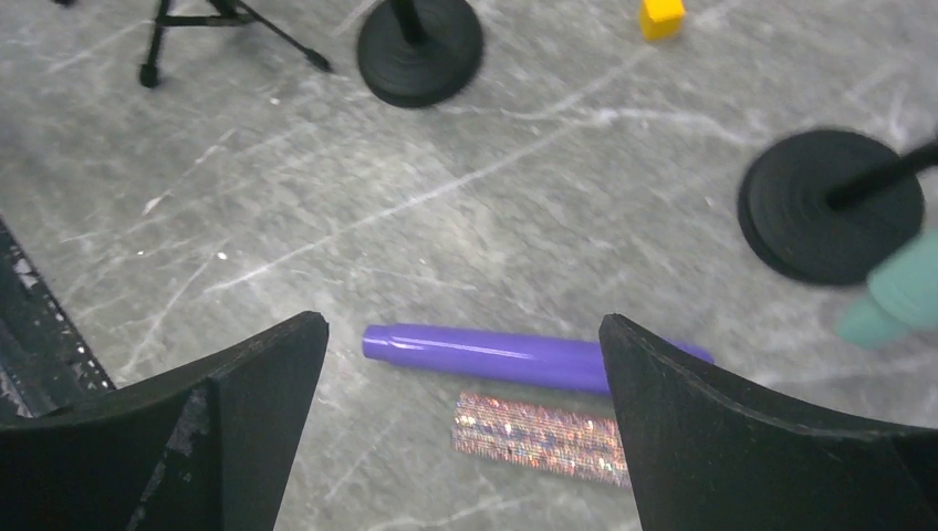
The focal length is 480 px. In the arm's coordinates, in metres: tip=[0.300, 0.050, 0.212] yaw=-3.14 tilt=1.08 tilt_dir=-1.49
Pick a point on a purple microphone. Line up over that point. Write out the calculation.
Purple microphone: pixel (545, 362)
Spot straight below the gripper: (509, 346)
Error right in the image ≈ 0.024 m
Error up in the image ≈ -0.011 m
Image right, in the arm's axes = (cos(yaw), sin(yaw)) = (cos(-3.14), sin(-3.14)) = (-1.000, -0.002)
Image up, in the arm's axes = (-sin(yaw), cos(yaw)) = (0.002, -1.000)
Move = error right * image right + error up * image up = 0.024 * (-1.000, -0.002) + (-0.011) * (0.002, -1.000) = (-0.024, 0.011) m
Target = tip + move = (0.300, 0.050) + (-0.024, 0.011) = (0.276, 0.061) m
Length of the move = sqrt((-0.024)^2 + 0.011^2) = 0.026 m
Lined up before the move (within 0.02 m)? 0.026 >= 0.02, so no
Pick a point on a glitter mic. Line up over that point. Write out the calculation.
Glitter mic: pixel (549, 439)
Spot straight below the gripper: (509, 346)
Error right in the image ≈ 0.025 m
Error up in the image ≈ -0.058 m
Image right, in the arm's axes = (cos(yaw), sin(yaw)) = (cos(-3.14), sin(-3.14)) = (-1.000, -0.002)
Image up, in the arm's axes = (-sin(yaw), cos(yaw)) = (0.002, -1.000)
Move = error right * image right + error up * image up = 0.025 * (-1.000, -0.002) + (-0.058) * (0.002, -1.000) = (-0.025, 0.058) m
Target = tip + move = (0.300, 0.050) + (-0.025, 0.058) = (0.275, 0.108) m
Length of the move = sqrt((-0.025)^2 + 0.058^2) = 0.063 m
Lined up before the move (within 0.02 m)? 0.063 >= 0.02, so no
